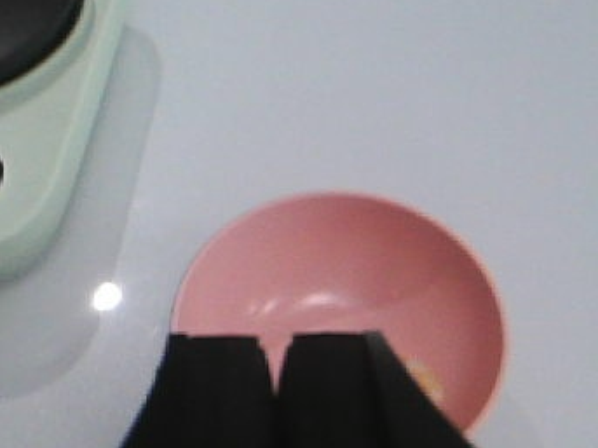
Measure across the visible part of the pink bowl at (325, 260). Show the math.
Actual span ≈ 12.9 cm
Edge pixels: (199, 254), (502, 335)
Span in pixels = sqrt((502 - 199)^2 + (335 - 254)^2) = 314 px
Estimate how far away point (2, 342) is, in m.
0.413
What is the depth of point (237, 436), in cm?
9.1
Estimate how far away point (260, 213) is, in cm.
38.2
